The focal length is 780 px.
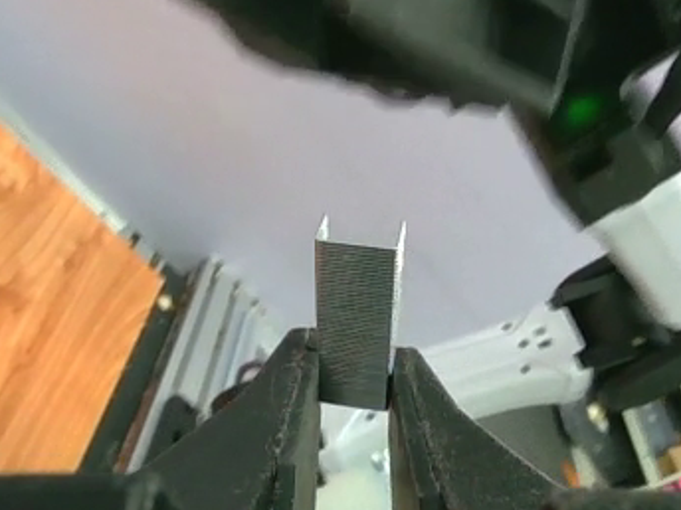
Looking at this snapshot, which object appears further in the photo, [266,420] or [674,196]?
[674,196]

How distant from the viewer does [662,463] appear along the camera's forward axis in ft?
13.945

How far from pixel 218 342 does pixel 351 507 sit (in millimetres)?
220

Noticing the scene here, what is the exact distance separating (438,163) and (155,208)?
30.1cm

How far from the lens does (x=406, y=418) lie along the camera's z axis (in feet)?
0.336

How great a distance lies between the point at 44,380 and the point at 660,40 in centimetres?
46.8

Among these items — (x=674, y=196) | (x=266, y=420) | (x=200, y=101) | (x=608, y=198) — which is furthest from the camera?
(x=200, y=101)

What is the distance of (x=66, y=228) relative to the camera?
67.5 cm

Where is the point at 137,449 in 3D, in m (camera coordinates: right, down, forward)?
(-0.158, 0.152, 0.604)

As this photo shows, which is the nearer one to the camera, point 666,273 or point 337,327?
point 337,327

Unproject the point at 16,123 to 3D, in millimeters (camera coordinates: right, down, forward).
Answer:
(-308, -125, 740)

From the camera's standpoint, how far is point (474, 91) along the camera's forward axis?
0.173 metres

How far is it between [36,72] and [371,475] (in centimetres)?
54.9

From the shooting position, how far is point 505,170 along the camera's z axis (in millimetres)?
779

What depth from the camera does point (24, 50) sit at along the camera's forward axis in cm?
74.0

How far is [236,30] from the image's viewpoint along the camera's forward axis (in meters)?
0.161

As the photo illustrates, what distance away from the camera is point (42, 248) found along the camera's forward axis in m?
0.636

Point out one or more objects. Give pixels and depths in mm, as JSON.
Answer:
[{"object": "staple strip", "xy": [361, 295], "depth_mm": 124}]
